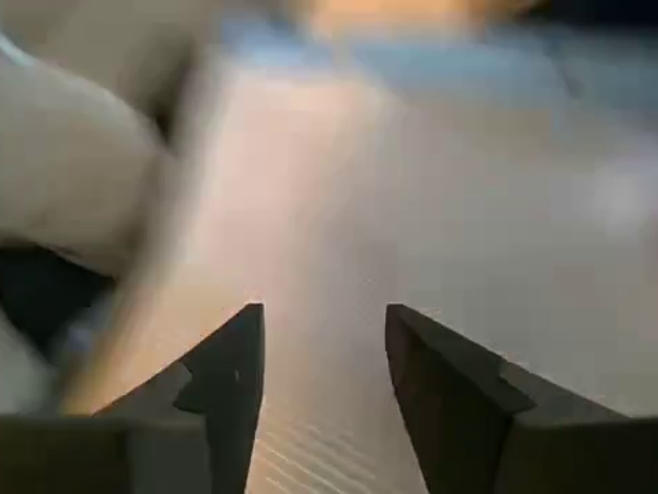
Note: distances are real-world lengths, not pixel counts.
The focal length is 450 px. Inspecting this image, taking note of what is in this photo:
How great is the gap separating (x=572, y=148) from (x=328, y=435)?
188 mm

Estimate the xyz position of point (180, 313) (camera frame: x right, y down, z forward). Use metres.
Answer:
(-0.070, 0.031, 0.201)

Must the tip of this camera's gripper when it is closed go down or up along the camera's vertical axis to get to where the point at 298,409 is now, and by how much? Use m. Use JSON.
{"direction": "down", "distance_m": 0.048}

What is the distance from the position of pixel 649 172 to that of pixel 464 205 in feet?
0.30

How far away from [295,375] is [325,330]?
0.078 ft

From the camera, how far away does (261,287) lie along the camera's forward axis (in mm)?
207

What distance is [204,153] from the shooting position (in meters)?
0.25

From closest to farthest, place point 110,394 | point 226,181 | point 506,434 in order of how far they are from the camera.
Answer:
1. point 506,434
2. point 110,394
3. point 226,181

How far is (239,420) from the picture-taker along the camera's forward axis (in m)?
0.07

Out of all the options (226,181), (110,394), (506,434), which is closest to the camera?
(506,434)

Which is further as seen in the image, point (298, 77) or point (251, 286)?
point (298, 77)

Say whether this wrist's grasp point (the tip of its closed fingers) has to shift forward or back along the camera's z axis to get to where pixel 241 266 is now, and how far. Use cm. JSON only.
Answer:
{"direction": "forward", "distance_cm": 10.3}

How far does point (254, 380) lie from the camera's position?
8.4cm

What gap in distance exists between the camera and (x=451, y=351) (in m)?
0.08

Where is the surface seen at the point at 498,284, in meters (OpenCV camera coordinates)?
(0.075, 0.017, 0.205)

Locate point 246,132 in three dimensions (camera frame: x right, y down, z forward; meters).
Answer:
(-0.048, -0.066, 0.253)

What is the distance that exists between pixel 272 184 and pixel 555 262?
5.53 inches

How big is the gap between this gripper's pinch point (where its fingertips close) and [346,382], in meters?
0.09

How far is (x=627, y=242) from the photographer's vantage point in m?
0.21

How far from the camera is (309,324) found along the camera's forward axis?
198 millimetres

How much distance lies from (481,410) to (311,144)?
0.655ft

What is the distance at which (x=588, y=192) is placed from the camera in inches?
8.90

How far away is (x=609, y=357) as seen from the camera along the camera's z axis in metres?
0.19

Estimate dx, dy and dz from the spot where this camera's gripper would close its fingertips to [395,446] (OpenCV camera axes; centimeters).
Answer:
(2.5, 5.9, 6.5)

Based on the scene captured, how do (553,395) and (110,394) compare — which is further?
(110,394)

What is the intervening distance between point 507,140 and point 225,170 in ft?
0.50

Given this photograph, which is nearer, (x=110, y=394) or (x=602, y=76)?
(x=110, y=394)
